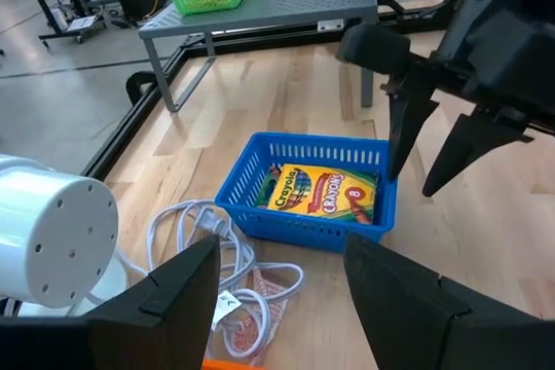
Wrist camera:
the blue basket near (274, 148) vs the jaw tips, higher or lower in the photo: Higher.
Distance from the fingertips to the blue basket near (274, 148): 10 inches.
